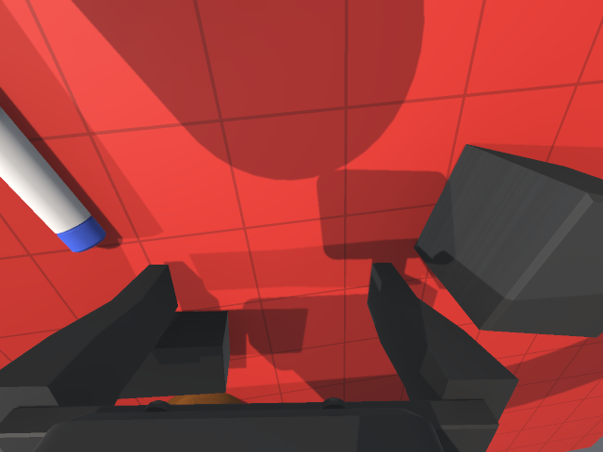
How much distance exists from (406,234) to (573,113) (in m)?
0.073

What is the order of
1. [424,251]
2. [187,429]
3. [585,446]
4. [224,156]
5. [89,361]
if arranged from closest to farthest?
[187,429], [89,361], [224,156], [424,251], [585,446]

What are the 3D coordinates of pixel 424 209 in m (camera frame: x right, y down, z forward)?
(0.051, -0.007, 0.114)

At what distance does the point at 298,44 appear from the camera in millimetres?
80

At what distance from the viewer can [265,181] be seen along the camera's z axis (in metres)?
0.100

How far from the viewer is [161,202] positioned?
100 mm

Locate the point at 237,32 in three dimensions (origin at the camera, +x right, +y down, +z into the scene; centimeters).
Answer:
(-1.8, -5.4, 7.7)

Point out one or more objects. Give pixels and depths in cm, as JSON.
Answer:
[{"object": "block", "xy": [186, 358], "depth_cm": 11.5}]

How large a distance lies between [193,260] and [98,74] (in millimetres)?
69

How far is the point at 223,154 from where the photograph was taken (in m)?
0.094

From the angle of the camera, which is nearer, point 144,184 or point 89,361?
point 89,361

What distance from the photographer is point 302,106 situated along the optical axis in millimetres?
89

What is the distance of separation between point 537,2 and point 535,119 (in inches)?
1.43

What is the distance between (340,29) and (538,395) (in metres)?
0.291

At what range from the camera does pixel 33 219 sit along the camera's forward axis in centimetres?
9.8

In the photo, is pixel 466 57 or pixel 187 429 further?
pixel 466 57

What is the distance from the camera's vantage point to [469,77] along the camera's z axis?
0.090m

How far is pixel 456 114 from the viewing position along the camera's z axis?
95 mm
